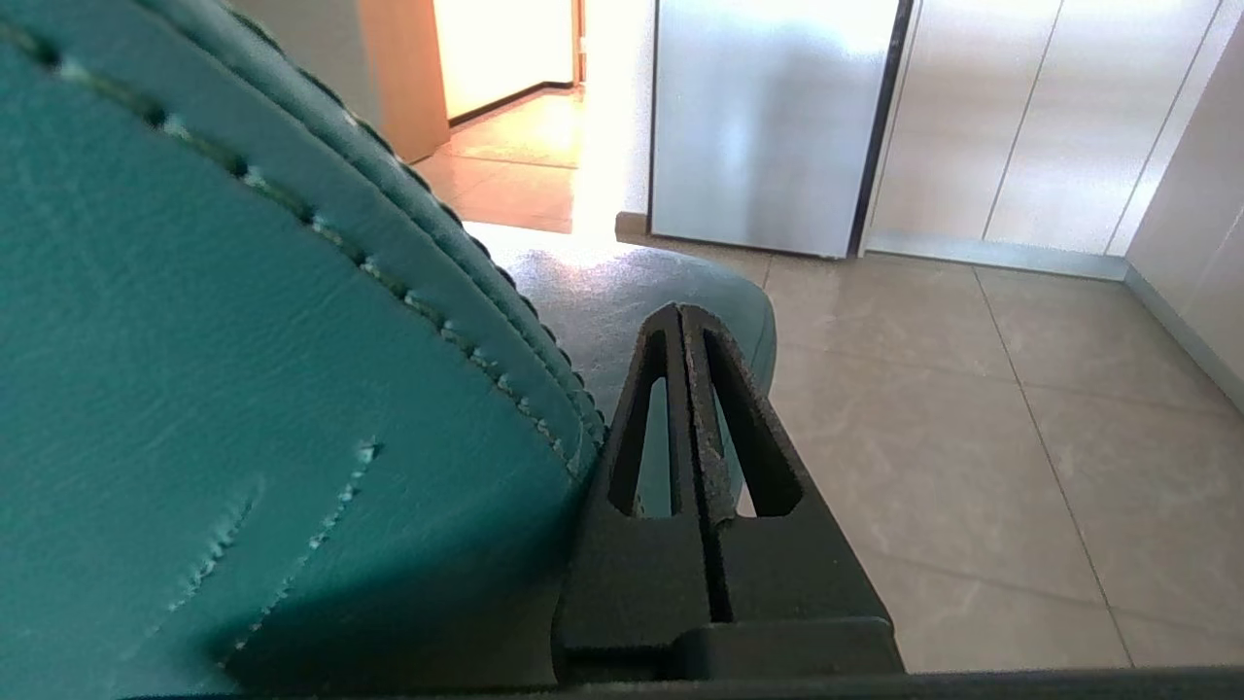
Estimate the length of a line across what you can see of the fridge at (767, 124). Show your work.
Physical size ≈ 65.2 cm
Endpoints: (654, 120), (883, 129)
Apparent size = √((883 − 654)² + (129 − 120)²) = 229 px
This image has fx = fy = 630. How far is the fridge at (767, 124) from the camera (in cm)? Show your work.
Depth = focal length × physical size / apparent size = 630 × 65.2 / 229 = 179.4 cm
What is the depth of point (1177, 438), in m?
1.26
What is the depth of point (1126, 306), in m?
1.72
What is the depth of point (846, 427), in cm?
127.4
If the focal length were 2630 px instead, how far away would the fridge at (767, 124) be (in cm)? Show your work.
Depth = focal length × physical size / apparent size = 2630 × 65.2 / 229 = 748.8 cm
